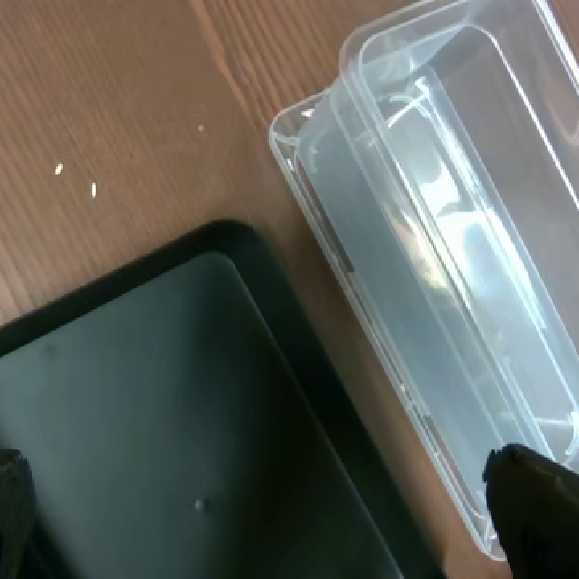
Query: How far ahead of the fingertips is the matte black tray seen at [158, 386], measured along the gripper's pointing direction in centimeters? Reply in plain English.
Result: The approach depth from the fingertips to the matte black tray seen at [158, 386] is about 17 centimeters.
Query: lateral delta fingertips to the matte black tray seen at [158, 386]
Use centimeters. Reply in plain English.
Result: Lining my fingers up with the matte black tray seen at [158, 386] takes a sideways move of 5 centimeters to the left.
